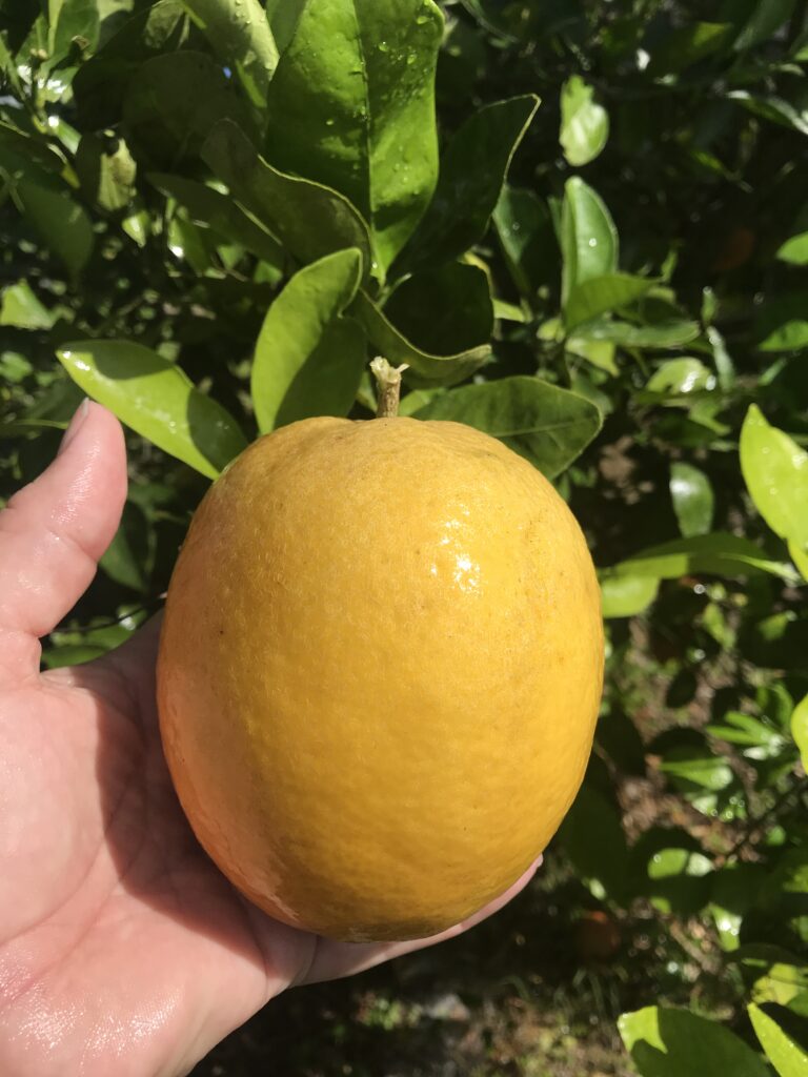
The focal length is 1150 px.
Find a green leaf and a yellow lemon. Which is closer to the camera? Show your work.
Green leaf: at (155, 401), depth: about 28.9 cm
Yellow lemon: at (378, 672), depth: about 23.7 cm
Compare the depths: 23.7 < 28.9
Closer: yellow lemon
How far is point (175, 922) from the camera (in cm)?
30.6
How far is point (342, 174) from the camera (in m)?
0.27
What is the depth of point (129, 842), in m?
0.32
